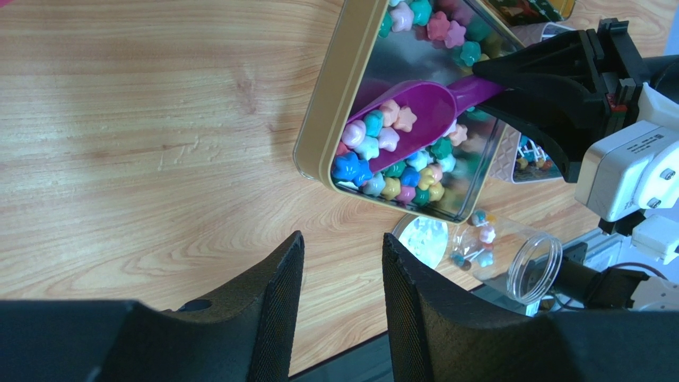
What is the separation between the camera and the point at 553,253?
0.406 metres

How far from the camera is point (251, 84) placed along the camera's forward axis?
25.4 centimetres

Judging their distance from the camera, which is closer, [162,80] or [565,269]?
[162,80]

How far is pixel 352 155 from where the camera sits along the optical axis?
0.280 metres

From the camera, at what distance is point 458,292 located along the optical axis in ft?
0.276

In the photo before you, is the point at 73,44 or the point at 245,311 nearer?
the point at 245,311

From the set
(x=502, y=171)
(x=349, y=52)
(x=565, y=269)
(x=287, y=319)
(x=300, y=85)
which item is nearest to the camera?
(x=287, y=319)

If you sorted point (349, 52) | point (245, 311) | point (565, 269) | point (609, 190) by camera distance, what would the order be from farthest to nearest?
point (565, 269), point (349, 52), point (609, 190), point (245, 311)

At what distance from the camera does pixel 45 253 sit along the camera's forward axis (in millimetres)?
216

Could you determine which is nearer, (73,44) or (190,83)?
(73,44)

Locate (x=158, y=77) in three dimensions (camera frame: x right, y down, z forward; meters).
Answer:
(-0.120, -0.076, 0.222)

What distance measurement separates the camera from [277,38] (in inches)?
10.03

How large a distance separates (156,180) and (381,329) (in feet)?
0.998

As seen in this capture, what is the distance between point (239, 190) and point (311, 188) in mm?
64

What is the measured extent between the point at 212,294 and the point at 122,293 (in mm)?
215

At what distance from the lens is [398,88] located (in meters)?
0.282

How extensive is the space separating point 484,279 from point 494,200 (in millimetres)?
113

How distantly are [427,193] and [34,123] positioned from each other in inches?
12.64

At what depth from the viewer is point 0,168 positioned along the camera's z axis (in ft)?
0.635

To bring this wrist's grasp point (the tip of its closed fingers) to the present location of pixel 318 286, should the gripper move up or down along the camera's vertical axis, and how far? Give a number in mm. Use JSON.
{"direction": "down", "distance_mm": 73}

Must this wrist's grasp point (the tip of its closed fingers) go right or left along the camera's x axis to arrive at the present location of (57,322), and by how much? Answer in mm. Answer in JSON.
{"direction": "left", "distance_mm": 27}

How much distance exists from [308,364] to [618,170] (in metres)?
0.327

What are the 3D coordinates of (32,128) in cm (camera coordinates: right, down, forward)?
(-17.9, -3.8, 19.6)

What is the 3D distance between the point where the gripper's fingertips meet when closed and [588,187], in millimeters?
144

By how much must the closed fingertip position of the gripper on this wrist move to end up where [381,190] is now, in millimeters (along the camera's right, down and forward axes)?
(36, -22, 182)

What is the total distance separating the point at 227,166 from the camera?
26.2cm

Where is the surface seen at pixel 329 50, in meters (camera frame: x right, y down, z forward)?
(-0.012, -0.116, 0.276)
